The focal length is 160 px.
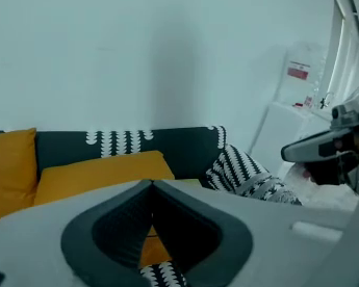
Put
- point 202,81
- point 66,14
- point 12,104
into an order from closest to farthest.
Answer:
point 66,14 < point 12,104 < point 202,81

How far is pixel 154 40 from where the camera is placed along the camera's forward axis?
54.9 centimetres

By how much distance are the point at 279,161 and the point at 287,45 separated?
88.8cm

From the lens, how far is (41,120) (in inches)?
19.74

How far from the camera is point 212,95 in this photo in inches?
33.85

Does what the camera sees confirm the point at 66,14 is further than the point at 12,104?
No

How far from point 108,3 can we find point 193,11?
0.374 m

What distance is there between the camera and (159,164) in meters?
0.669

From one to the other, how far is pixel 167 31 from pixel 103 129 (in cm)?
52.7

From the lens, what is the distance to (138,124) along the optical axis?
733 mm

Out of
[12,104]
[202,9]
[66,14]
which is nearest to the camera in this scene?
[66,14]

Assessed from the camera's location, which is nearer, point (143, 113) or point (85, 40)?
point (85, 40)

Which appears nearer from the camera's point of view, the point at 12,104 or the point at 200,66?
the point at 12,104

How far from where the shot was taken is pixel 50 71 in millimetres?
423

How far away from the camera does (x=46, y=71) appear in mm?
415

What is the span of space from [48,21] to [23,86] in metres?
0.276

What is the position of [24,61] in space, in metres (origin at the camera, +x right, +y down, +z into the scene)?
(-0.567, -0.272, 0.352)

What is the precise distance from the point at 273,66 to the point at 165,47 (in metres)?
0.865

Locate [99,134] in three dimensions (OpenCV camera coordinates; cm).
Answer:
(-35.1, -2.8, 64.0)

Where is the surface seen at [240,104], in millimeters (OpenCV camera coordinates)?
(414, -245, 1013)

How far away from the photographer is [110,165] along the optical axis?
0.583 metres

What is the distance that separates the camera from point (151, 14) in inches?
18.98

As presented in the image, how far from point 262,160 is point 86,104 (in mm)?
1322
